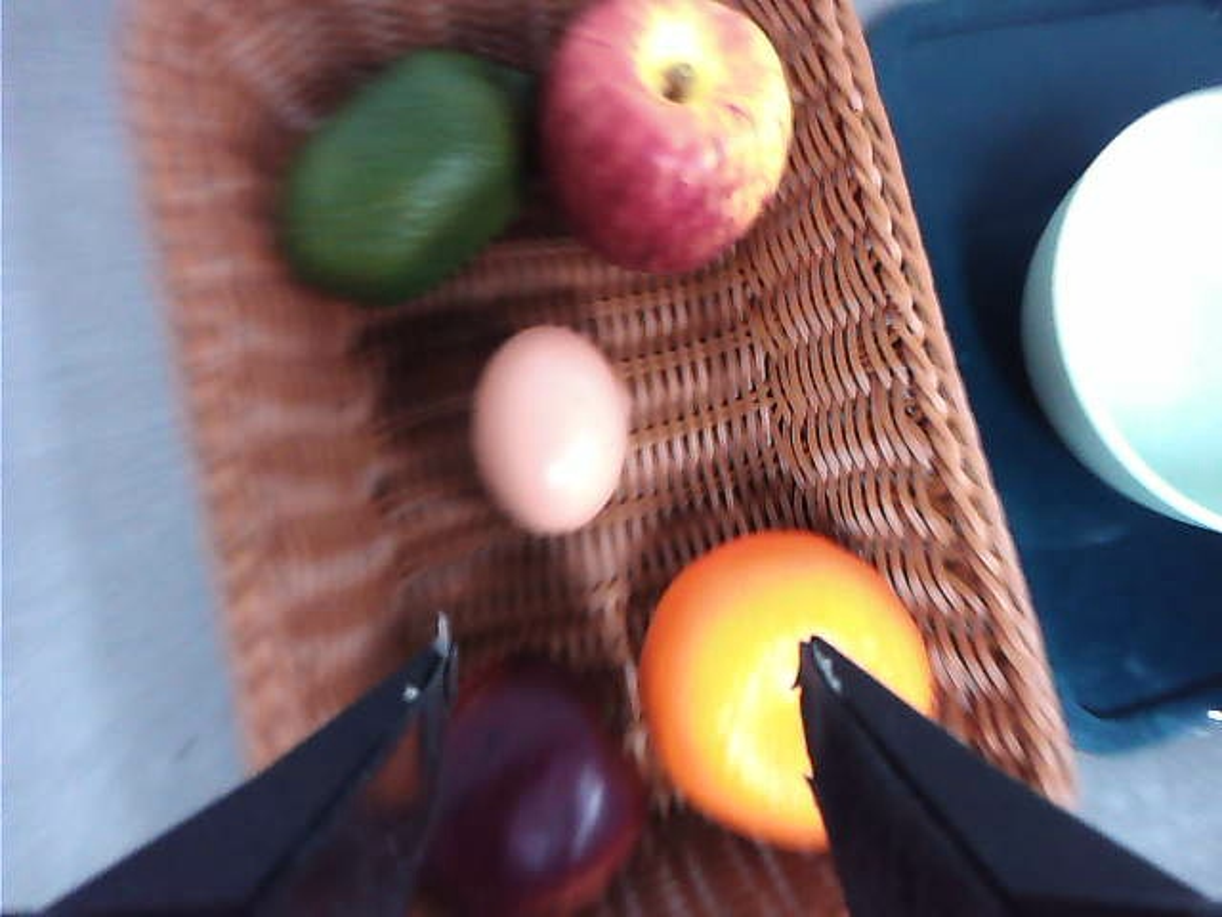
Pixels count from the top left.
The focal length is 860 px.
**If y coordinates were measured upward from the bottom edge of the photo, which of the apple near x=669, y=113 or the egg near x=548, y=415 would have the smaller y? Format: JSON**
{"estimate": "the egg"}

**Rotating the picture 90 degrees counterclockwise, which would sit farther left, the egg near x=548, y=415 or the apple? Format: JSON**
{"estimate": "the apple"}

